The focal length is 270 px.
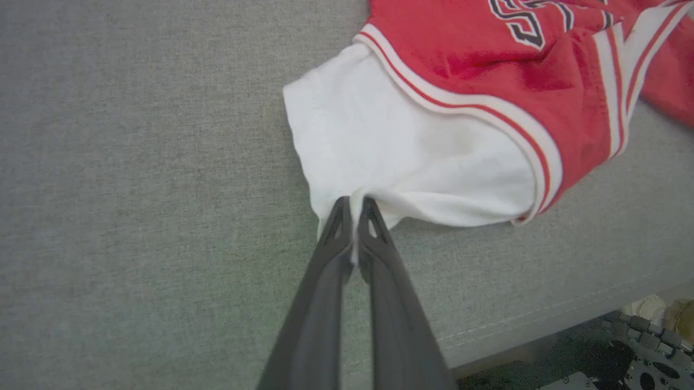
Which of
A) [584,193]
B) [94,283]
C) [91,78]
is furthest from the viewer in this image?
[584,193]

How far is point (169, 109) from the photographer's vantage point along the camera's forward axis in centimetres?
13.2

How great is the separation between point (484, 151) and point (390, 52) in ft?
0.254

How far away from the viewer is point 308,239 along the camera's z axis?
12.7 cm

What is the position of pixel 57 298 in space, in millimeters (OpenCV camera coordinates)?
(-125, 49, 106)

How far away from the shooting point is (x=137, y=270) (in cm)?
11.4

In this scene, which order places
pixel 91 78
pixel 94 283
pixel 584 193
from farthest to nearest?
pixel 584 193 → pixel 91 78 → pixel 94 283

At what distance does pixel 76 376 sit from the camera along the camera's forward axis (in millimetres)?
102

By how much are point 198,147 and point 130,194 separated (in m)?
0.037

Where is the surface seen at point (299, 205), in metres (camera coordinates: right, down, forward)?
(-0.023, 0.010, 0.130)

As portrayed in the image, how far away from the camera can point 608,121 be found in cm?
14.2

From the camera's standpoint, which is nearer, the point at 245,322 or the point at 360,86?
the point at 245,322

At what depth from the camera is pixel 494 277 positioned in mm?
140

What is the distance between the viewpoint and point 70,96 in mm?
126

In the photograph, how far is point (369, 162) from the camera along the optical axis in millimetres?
130

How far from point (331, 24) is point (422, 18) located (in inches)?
2.19

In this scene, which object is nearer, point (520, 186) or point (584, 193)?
point (520, 186)

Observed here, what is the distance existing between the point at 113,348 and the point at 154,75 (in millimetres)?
131

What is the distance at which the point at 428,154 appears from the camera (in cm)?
13.3

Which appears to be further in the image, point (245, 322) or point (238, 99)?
point (238, 99)

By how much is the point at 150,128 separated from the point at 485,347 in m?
0.204

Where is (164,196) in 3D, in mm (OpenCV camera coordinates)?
(-85, 5, 122)

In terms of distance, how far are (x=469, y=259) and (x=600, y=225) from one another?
0.095 metres
